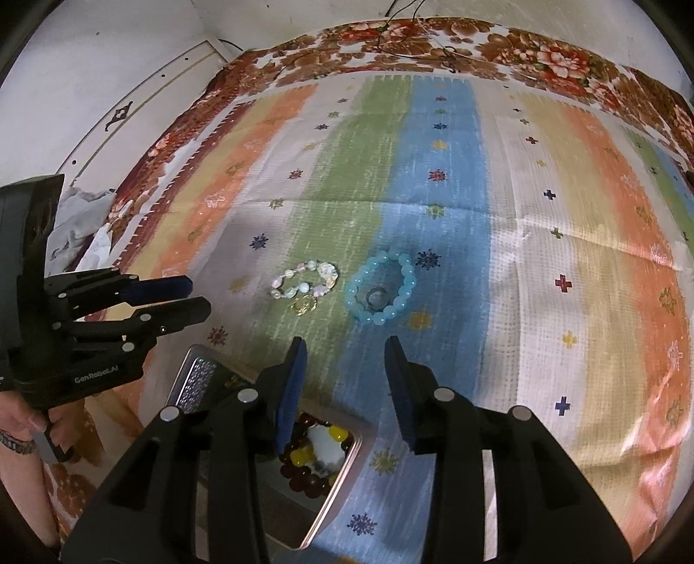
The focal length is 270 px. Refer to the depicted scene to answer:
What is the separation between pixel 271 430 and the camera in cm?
6.7

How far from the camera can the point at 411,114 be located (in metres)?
0.357

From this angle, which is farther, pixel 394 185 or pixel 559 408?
pixel 394 185

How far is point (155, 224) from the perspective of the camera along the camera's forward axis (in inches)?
15.65

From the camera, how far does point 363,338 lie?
220 mm

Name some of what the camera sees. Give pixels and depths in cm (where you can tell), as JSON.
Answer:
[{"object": "small gold ring", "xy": [304, 305]}, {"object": "open metal tin", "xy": [194, 382], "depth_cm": 17.7}, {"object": "light blue bead bracelet", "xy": [381, 287]}, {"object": "pale pearl-and-shell bracelet", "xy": [306, 280]}]

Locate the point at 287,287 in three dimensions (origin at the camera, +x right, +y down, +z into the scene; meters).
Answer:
(-0.059, 0.007, 0.263)

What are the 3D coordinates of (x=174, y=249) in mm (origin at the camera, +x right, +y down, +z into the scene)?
(-260, -48, 340)

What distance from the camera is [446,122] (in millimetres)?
330

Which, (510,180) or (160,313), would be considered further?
(510,180)

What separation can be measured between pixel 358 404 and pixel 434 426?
0.454 feet

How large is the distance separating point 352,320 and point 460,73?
59.6 cm

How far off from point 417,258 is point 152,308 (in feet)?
0.712

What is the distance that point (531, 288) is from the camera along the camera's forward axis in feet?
0.651

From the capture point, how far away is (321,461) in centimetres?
16.8

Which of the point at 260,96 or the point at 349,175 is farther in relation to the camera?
the point at 260,96

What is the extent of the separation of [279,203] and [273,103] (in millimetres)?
382

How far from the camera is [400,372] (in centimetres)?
9.4
